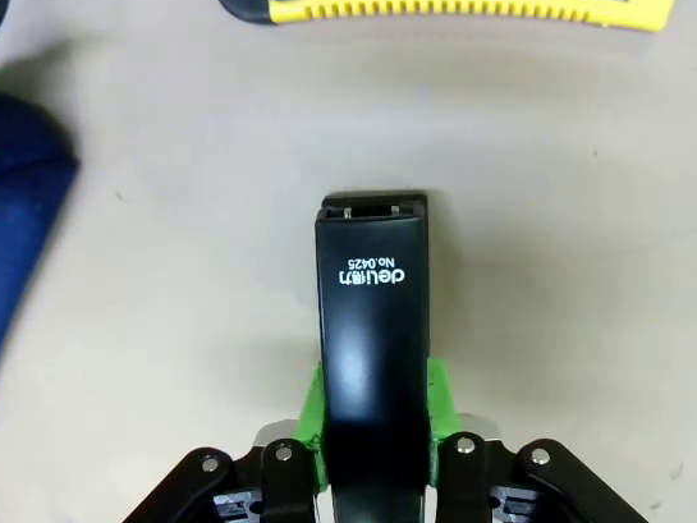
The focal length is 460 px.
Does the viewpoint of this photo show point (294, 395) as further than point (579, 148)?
Yes

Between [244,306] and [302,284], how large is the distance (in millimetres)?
24

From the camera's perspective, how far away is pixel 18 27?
0.146 metres

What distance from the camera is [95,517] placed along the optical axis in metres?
0.226

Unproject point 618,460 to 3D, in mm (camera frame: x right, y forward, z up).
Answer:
(117, 165, -86)

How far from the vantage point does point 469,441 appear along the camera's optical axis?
10.3cm

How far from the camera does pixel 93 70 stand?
0.148m

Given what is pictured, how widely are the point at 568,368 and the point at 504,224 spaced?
0.061 metres

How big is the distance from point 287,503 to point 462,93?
0.123m

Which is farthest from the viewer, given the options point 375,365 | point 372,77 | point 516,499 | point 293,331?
point 293,331

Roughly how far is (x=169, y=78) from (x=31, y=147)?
55 millimetres

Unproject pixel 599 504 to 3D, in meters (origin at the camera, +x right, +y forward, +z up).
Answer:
(0.053, 0.078, -0.050)

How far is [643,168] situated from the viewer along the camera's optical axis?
0.432 feet

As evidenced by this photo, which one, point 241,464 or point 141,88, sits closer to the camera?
point 241,464

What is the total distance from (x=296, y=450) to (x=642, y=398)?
0.461ft

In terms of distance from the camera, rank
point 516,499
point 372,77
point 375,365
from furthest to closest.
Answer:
point 372,77 > point 375,365 > point 516,499

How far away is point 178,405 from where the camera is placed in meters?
0.185

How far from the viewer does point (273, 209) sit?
0.505ft

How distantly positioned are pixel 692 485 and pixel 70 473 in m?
0.335

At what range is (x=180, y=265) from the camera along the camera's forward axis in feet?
0.541

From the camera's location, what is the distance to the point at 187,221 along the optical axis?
160 millimetres

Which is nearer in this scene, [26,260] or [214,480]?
[214,480]

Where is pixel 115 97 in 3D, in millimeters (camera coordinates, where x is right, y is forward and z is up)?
(-86, 150, 61)
